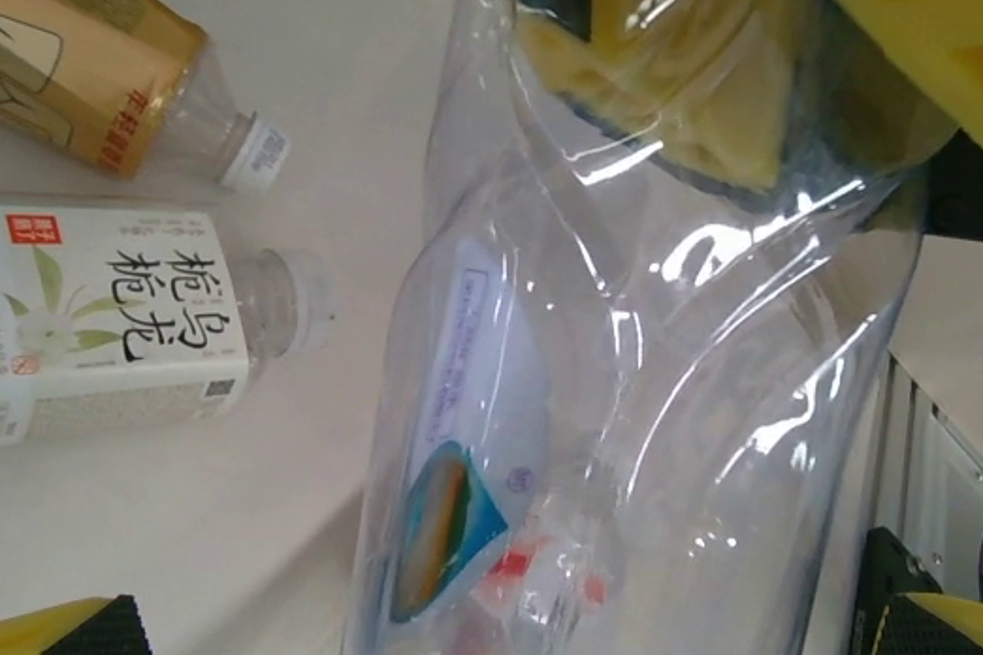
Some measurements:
If the gripper pulled the bottle at column 48, row 320 sideways toward itself, which way would the bottle at column 48, row 320 slide, left or right, from the camera's view?
Answer:
right
With the camera turning leftward, would whatever is at the centre of the current view leave the shot earlier or later than the bottle at column 48, row 320?
Answer:
earlier
